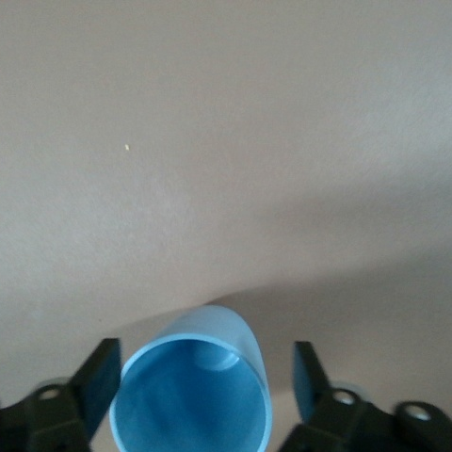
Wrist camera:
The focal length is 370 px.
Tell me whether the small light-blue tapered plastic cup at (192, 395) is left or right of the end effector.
left
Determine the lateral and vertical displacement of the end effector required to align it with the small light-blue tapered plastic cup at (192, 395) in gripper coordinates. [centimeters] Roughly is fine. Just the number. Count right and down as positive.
(-1, 6)
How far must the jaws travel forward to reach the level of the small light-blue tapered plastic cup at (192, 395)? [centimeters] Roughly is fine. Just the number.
8
